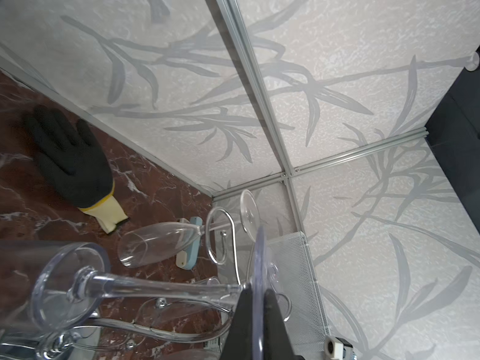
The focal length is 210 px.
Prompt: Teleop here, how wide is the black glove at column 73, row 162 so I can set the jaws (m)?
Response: 0.112m

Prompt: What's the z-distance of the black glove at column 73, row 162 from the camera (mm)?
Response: 378mm

